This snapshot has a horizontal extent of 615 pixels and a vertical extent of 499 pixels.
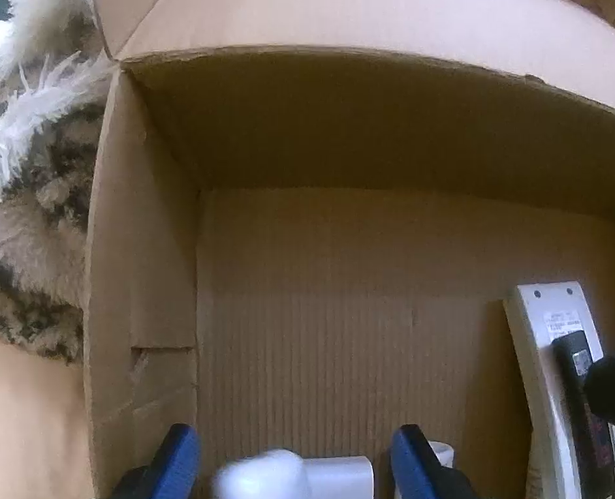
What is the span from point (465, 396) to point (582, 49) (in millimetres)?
181

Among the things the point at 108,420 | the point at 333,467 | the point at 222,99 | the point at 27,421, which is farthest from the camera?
the point at 27,421

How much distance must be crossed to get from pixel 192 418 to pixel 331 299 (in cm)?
8.6

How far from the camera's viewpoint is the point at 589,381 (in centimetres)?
9.6

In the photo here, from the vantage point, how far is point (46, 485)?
15.7 centimetres

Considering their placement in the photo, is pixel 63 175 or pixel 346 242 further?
pixel 346 242

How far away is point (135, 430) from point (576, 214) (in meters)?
0.253

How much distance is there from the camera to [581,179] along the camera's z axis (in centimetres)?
16.3

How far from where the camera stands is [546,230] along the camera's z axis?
20.4 centimetres

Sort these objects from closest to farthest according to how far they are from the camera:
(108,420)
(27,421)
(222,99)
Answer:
1. (108,420)
2. (222,99)
3. (27,421)

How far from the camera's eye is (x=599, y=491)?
121 mm

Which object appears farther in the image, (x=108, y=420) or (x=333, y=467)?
(x=333, y=467)

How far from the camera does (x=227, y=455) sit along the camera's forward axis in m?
0.169

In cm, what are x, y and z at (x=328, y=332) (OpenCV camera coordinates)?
(1.0, 3.9, 18.6)

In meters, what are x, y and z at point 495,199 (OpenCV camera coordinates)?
(0.103, -0.031, 0.205)

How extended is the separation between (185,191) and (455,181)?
12.6 centimetres

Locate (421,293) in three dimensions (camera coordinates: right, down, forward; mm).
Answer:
(56, 21, 192)

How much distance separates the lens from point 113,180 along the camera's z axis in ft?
0.324

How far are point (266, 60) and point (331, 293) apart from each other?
4.58 inches

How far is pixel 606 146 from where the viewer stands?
128mm

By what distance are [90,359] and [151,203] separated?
61 millimetres

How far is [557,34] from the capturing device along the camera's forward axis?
0.455 ft

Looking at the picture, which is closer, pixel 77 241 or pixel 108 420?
pixel 108 420
